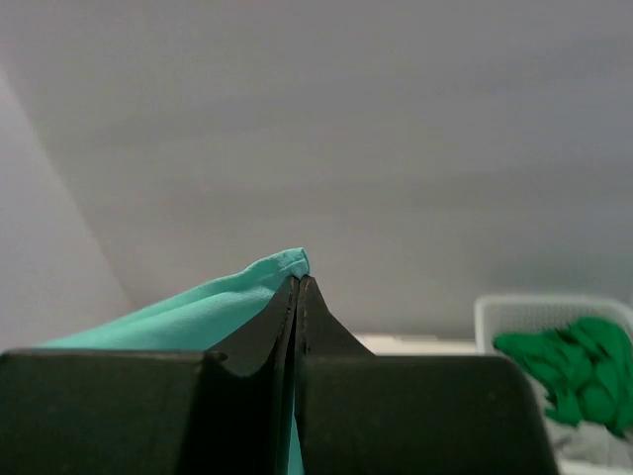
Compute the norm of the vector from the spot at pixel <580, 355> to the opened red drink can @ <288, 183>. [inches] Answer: No opened red drink can in this image
Camera distance of the bunched green cloth @ <579, 376> (inches)? Answer: 23.8 in
Where along the depth axis is the spot at pixel <528, 337>, counting from the camera (inches)? Answer: 27.6 in
From the camera, how far is the spot at pixel <275, 113> (inches)? Answer: 26.5 in
